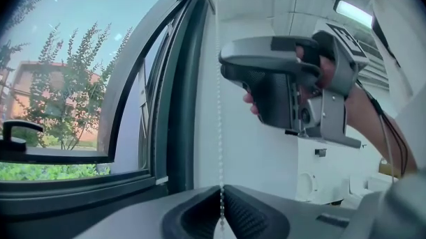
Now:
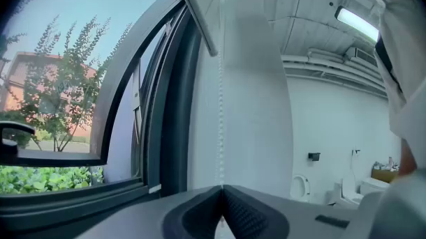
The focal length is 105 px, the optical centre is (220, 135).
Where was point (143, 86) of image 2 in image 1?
[149, 83]
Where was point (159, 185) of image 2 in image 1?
[166, 177]
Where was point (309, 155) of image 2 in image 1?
[316, 151]
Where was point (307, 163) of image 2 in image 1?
[314, 159]
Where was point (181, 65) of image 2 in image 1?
[185, 63]
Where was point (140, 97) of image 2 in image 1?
[146, 94]
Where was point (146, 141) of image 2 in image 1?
[153, 134]
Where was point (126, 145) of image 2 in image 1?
[133, 141]
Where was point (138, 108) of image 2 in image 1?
[145, 104]
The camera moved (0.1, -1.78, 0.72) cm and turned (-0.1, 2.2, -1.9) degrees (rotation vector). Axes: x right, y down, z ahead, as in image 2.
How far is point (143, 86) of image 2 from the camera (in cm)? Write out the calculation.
Same point in image 1: (149, 83)
Lens distortion: too large to triangulate
Depth by eye: about 23.5 cm
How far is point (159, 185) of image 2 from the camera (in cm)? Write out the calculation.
Same point in image 1: (166, 177)
Lens distortion: too large to triangulate
Depth by eye: about 18.7 cm
